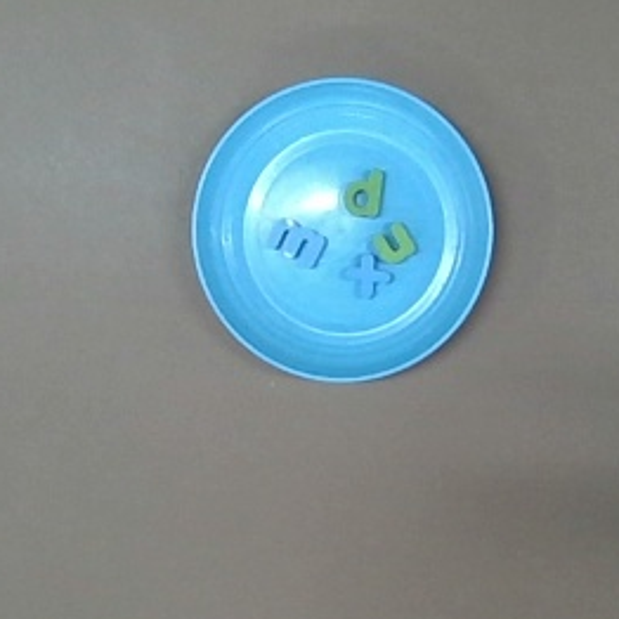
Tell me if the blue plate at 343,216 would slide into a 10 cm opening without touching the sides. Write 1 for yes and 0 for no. 0
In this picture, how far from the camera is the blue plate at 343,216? 62.0 cm
